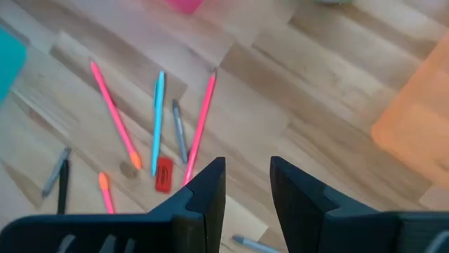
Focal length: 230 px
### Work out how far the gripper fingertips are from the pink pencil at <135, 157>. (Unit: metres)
0.258 metres from the fingertips.

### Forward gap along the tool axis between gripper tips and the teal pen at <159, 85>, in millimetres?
220 millimetres or so.

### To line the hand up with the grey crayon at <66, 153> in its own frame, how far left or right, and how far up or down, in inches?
The sideways and vertical offset from the gripper's axis to the grey crayon at <66, 153> is 10.4 inches left and 4.2 inches down.

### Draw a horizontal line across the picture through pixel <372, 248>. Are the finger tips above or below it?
The finger tips appear above pixel <372, 248> in the picture.

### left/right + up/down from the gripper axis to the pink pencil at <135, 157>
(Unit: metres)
The gripper should go 0.144 metres left and 0.098 metres down.

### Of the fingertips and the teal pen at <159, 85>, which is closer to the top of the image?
The teal pen at <159, 85> is nearer the top of the image than the fingertips.

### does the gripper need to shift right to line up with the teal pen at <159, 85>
no

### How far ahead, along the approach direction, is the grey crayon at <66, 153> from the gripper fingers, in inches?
8.5 inches or so.

